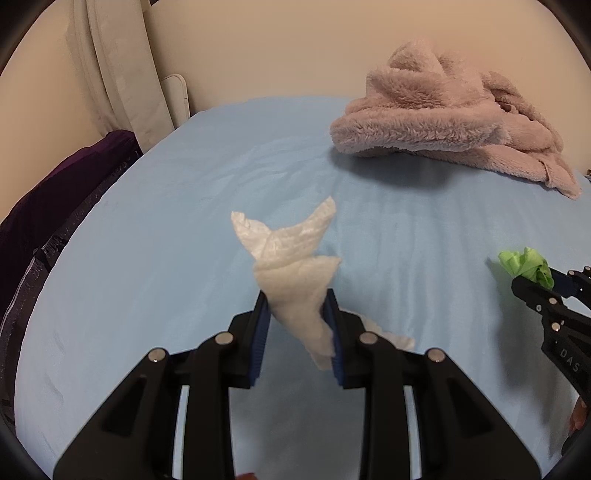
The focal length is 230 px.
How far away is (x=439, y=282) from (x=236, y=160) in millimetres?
307

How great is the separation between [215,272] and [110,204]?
13.18 inches

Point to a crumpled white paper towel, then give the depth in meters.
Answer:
(292, 259), 0.105 meters

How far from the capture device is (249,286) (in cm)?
18.4

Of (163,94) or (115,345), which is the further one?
(163,94)

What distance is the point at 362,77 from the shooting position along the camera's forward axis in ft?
1.446

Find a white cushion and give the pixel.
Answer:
[118, 70]

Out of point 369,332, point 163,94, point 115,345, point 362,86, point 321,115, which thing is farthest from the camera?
point 163,94

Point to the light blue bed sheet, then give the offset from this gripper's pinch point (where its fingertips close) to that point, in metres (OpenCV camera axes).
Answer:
(166,222), offset (-0.166, -0.058, 0.125)

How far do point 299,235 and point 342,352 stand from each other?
5.4 cm

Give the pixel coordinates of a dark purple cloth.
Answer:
(48, 207)

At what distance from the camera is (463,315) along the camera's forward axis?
138 millimetres

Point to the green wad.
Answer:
[526,266]

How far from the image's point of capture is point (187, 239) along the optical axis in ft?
0.753

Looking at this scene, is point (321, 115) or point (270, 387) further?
point (321, 115)

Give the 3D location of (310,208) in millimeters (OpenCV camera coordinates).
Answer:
(14, -33, 231)

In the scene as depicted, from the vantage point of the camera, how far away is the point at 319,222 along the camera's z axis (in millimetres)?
101

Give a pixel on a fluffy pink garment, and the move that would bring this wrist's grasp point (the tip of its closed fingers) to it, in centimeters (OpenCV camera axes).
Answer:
(451, 115), offset (12.1, -13.3, -0.3)

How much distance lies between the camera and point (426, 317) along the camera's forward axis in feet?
0.476

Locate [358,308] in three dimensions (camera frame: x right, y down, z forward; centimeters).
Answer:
(4.5, 5.1, 16.0)

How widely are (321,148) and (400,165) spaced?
115 mm

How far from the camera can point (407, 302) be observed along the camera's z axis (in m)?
0.155

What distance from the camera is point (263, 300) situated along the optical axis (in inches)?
4.06
